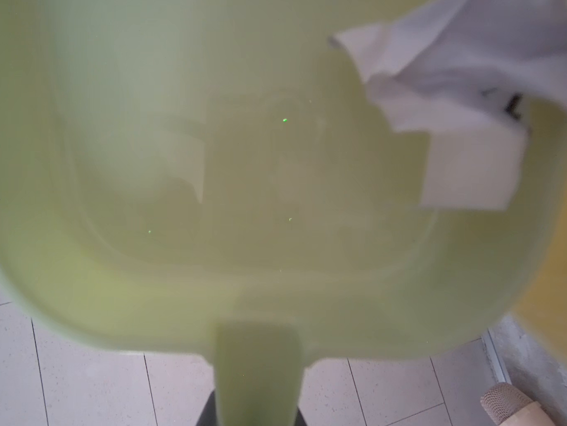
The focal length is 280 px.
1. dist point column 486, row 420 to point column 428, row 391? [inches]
Close to 3.7 inches.
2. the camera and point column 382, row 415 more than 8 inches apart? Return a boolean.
true
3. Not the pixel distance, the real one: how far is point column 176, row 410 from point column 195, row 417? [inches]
Around 1.0 inches, point to point.
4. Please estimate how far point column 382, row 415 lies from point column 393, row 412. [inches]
approx 0.7 inches
